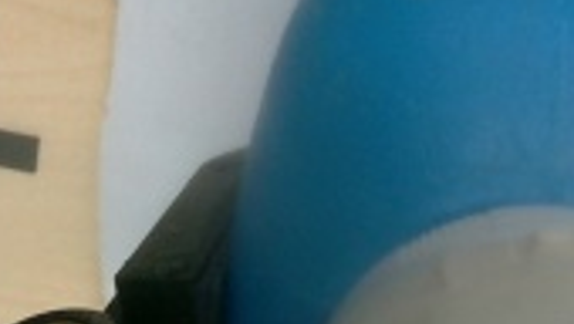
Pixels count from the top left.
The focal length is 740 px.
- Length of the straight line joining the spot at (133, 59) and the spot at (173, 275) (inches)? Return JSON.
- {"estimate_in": 13.6}
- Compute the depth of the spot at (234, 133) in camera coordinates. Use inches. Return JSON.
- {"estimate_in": 15.9}
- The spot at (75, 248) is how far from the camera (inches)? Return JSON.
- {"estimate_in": 17.7}
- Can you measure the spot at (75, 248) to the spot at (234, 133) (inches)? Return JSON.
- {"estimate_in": 4.8}
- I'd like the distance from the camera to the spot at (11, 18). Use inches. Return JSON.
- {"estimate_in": 17.1}
